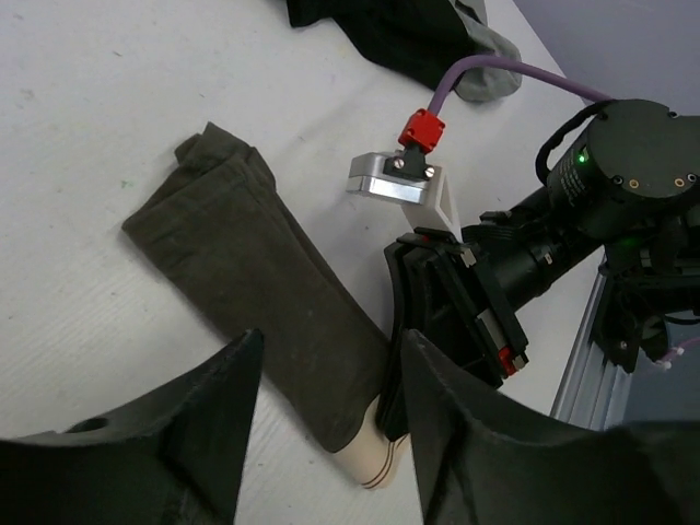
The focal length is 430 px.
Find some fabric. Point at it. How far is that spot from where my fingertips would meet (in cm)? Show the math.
Where the fingertips would meet: at (333, 336), depth ≈ 14.8 cm
Fabric: at (214, 229), depth ≈ 25.3 cm
Forward = object depth − fingertip depth = 25.3 − 14.8 = 10.5 cm
Right of the fingertips ≈ -7.6 cm
Down from the fingertips ≈ -4.6 cm
Straight-line distance = √(forward² + right² + down²) = √(10.5² + (-7.6)² + (-4.6)²) = 13.8 cm
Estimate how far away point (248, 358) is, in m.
0.127
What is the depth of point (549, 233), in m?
0.261
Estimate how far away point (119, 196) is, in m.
0.240
